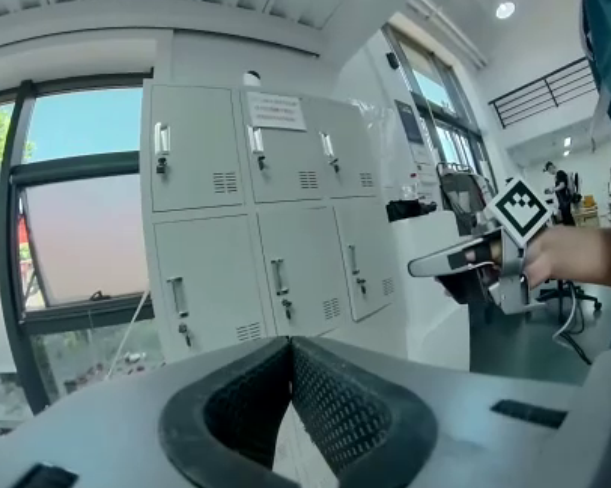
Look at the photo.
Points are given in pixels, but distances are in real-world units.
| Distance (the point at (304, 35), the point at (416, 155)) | 152 centimeters. |
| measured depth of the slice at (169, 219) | Slice not found. |
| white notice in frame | True. |
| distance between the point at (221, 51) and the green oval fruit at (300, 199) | Can't see any green oval fruit. |
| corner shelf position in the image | Corner shelf not visible. |
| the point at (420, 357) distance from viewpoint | 95 centimeters. |
